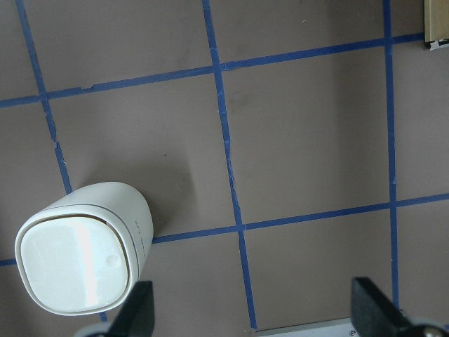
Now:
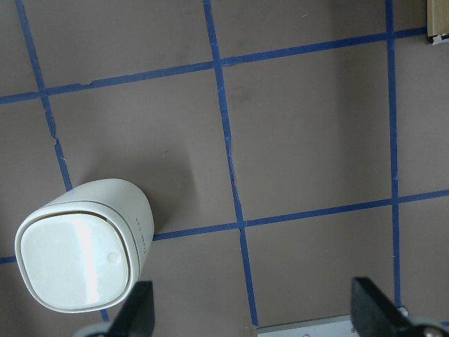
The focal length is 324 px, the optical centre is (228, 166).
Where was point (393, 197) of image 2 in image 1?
[392, 201]
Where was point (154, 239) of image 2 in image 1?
[153, 242]
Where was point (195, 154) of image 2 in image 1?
[194, 157]
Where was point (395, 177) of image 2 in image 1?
[393, 181]
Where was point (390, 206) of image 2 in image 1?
[388, 210]
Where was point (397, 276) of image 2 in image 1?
[395, 279]
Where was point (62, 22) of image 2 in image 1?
[63, 27]
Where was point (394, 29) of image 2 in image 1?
[392, 35]
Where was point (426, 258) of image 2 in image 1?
[424, 262]
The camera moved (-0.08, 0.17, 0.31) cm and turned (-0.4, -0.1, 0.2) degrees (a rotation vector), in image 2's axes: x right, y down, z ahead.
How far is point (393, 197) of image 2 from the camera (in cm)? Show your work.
Match in image 1: (392, 201)
Lens distortion: small
With the camera's turn undone = (392, 201) rotated by (0.4, 0.1, -0.2) degrees = (393, 198)
Parallax in y = 198 - 197 = 1 px, too small to triangulate
Depth ~ 49.3 cm
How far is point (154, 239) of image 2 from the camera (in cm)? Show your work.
Match in image 1: (153, 242)
Lens distortion: small
With the camera's turn undone = (153, 242) rotated by (0.4, 0.1, -0.2) degrees = (154, 240)
Parallax in y = 240 - 239 = 1 px, too small to triangulate
Depth ~ 50.2 cm
